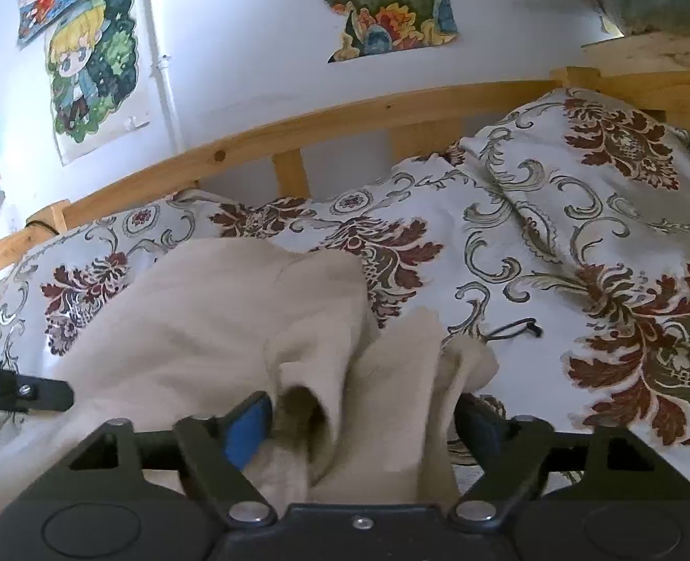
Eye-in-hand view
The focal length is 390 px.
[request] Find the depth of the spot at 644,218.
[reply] 279 mm
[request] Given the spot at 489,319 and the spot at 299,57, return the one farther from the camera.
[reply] The spot at 299,57
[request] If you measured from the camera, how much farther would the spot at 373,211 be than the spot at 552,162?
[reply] 119 mm
